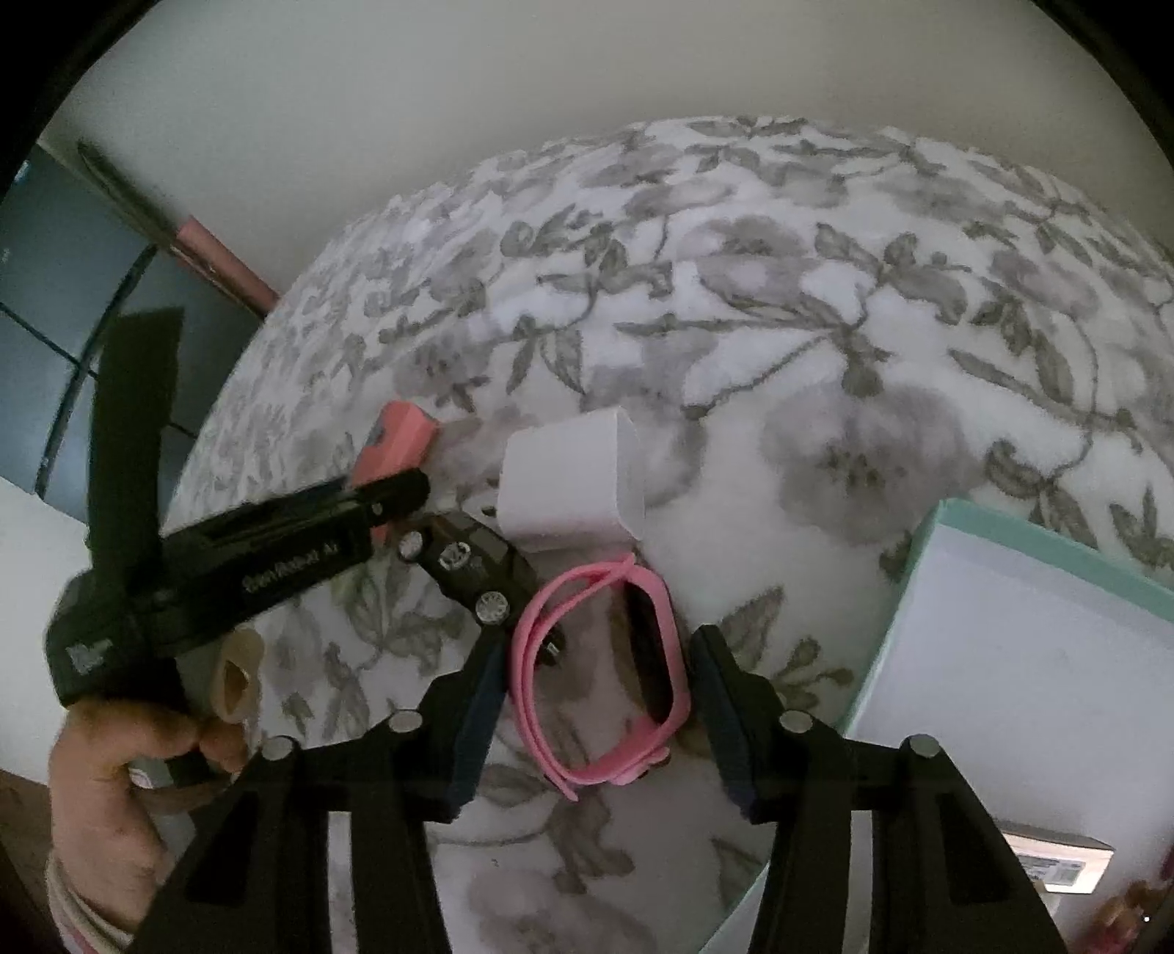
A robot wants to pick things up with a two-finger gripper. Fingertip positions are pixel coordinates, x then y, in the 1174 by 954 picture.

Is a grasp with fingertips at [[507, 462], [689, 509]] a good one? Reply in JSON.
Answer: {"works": true}

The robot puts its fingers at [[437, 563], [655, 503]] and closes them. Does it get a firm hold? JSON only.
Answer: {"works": false, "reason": "blocked"}

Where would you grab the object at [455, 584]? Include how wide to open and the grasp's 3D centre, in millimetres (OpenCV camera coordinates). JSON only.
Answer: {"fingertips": [[476, 476], [605, 619]], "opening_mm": 83, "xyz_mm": [-22, 7, 158]}

